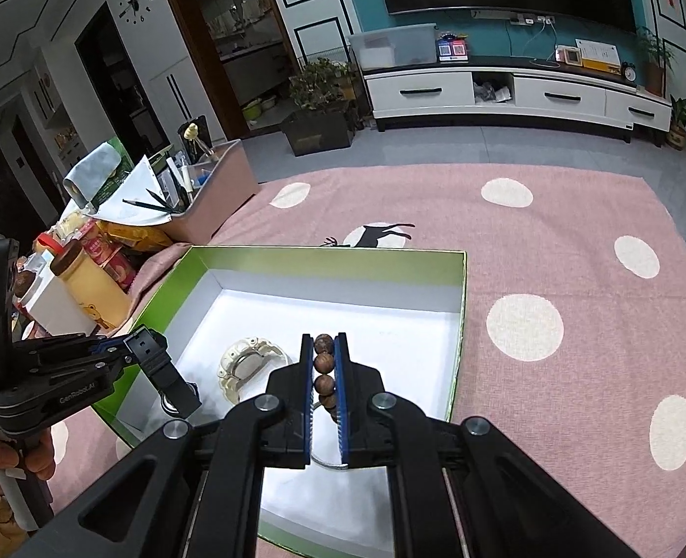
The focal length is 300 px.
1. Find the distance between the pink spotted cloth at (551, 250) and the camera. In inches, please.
About 10.5in.
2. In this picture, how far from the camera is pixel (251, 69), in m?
Close to 2.611m.
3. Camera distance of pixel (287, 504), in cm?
17.4cm or so.
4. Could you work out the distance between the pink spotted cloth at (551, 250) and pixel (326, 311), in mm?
Best guess: 249mm.
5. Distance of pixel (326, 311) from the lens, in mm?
About 291mm.
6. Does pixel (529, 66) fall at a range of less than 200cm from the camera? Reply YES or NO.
YES.
